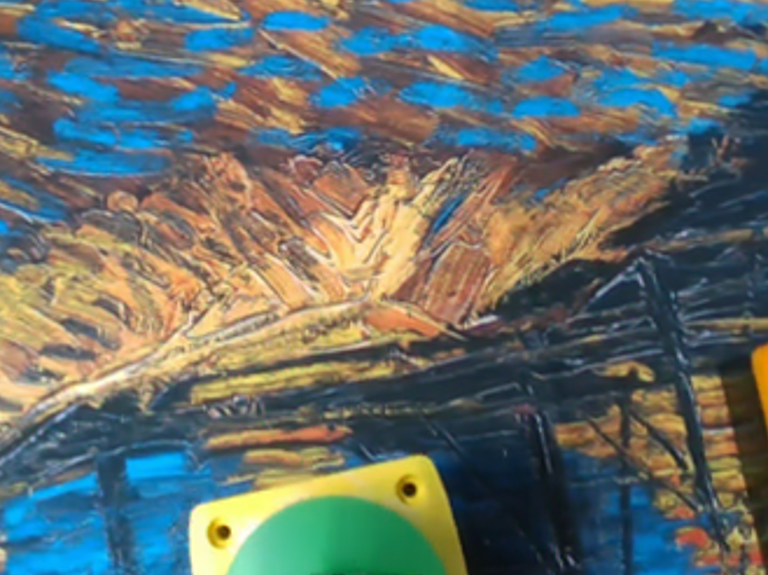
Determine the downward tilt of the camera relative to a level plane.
approx. 82°
